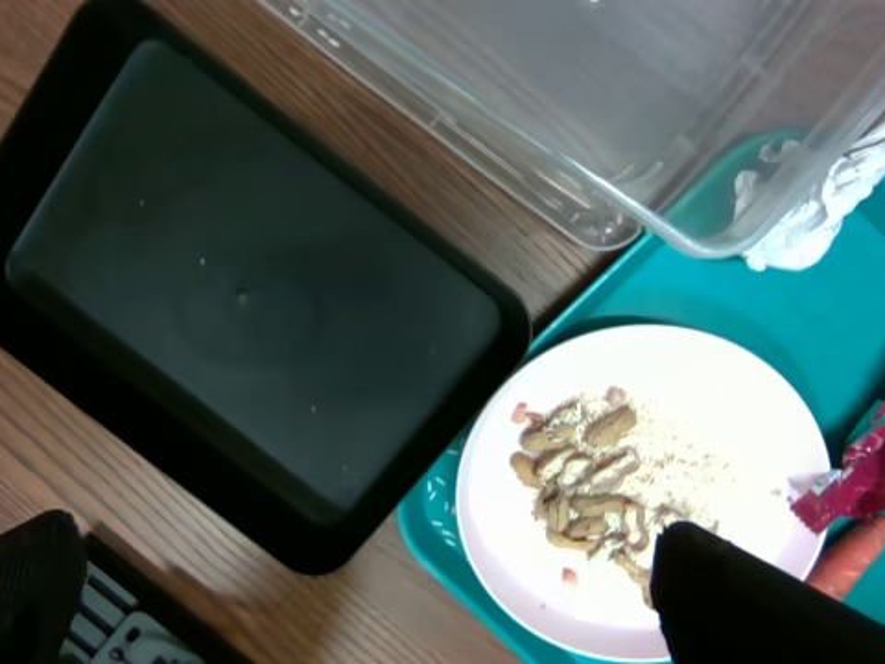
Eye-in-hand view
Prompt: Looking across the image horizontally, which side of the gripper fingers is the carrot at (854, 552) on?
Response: Right

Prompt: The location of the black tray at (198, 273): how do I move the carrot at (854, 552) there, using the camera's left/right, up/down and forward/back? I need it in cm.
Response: 35 centimeters left; 15 centimeters up; 3 centimeters forward

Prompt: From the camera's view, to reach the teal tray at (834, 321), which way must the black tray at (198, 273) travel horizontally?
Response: Right

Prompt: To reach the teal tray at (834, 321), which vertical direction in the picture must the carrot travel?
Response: Up

